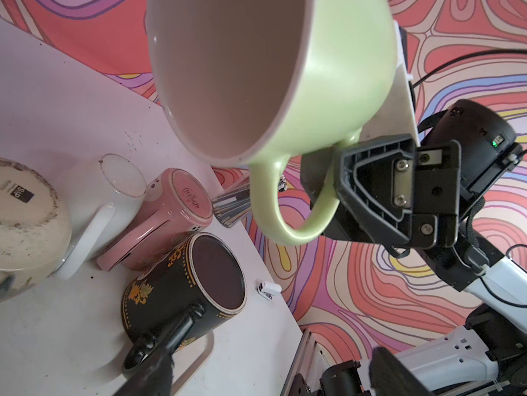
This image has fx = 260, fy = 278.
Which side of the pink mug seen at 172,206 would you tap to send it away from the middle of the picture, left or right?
right
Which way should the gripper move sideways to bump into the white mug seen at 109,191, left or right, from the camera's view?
left
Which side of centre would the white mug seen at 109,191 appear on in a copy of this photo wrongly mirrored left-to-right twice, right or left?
left
